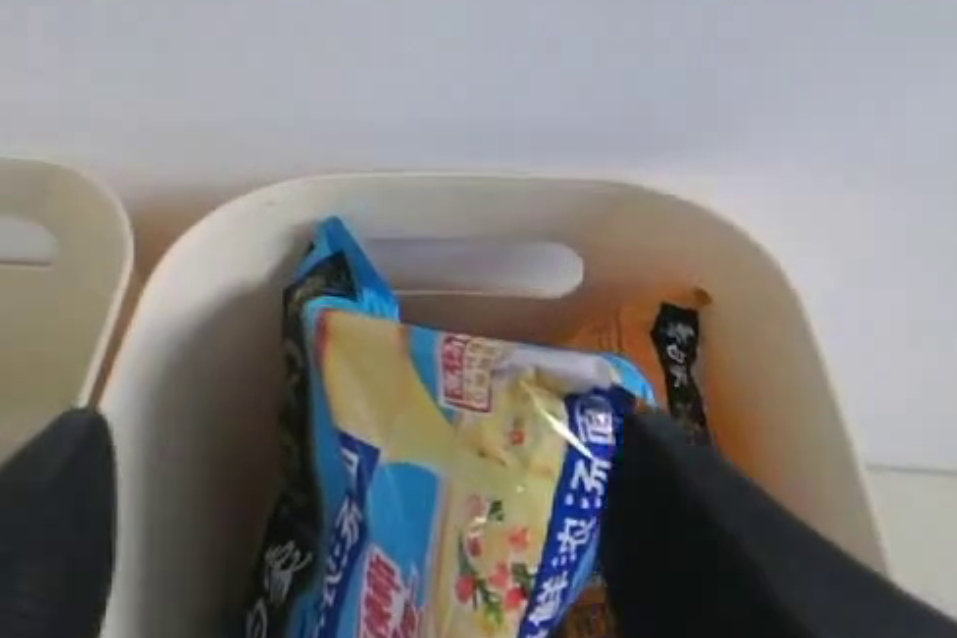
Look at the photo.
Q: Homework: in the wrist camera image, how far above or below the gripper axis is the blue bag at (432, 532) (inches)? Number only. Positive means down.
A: 2.6
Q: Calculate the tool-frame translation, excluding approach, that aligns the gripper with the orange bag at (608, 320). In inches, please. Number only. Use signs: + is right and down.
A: 3.0, 2.4
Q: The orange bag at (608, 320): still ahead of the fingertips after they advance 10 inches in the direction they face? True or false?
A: False
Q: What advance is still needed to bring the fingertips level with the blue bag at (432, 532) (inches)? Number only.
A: 2.9
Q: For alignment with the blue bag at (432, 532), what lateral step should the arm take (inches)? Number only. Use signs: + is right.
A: 0.6
